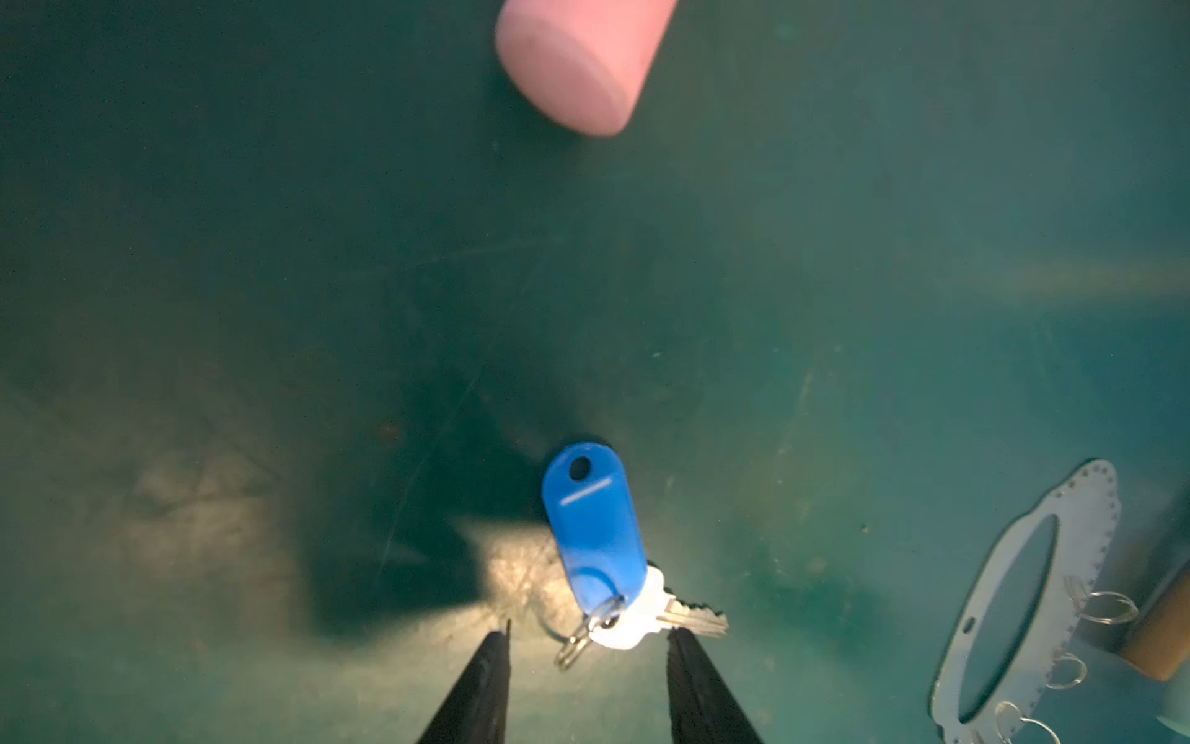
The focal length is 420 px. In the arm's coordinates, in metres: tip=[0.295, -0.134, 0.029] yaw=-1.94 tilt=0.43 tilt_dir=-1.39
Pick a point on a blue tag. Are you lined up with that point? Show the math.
Blue tag: pixel (584, 487)
Spot straight below the gripper: (554, 594)
Error right in the picture ≈ 0.006 m
Error up in the picture ≈ 0.031 m
Picture right, in the arm's axes = (cos(yaw), sin(yaw)) = (cos(-1.94), sin(-1.94)) = (-0.361, -0.933)
Picture up, in the arm's axes = (-sin(yaw), cos(yaw)) = (0.933, -0.361)
Move = error right · picture right + error up · picture up = 0.006 · (-0.361, -0.933) + 0.031 · (0.933, -0.361) = (0.027, -0.017) m
New position = tip + move = (0.295, -0.134) + (0.027, -0.017) = (0.322, -0.151) m
Distance to move = √(0.027² + (-0.017)²) = 0.032 m
Lined up (within 0.02 m)? 0.032 ≥ 0.02, so no
